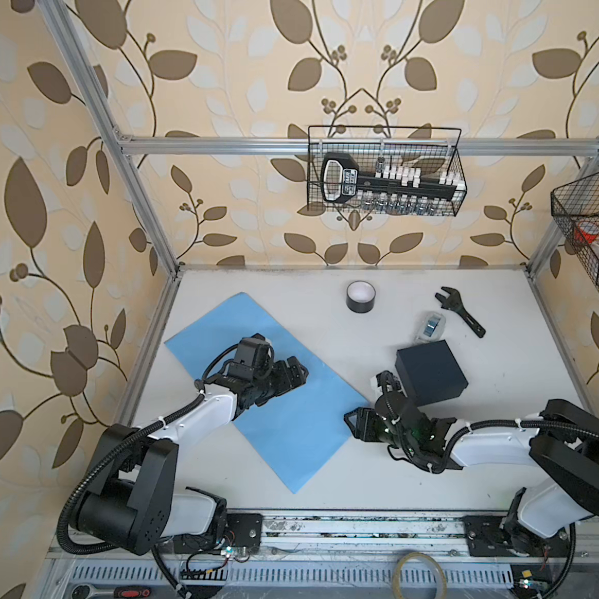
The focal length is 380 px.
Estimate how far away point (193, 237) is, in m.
1.183
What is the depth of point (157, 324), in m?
1.146
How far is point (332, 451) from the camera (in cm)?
87.0
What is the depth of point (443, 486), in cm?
82.6
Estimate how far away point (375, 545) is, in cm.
74.8
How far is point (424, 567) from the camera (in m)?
0.723
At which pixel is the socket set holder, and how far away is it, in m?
(391, 189), 0.858 m
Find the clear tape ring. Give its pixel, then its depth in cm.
(437, 569), 68.0 cm
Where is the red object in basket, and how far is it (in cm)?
(586, 232), 89.7 cm
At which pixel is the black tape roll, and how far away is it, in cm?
(360, 294), 114.5 cm
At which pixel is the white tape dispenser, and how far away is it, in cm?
(431, 328), 102.1 cm
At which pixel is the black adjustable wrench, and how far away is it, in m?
(453, 301), 1.127 m
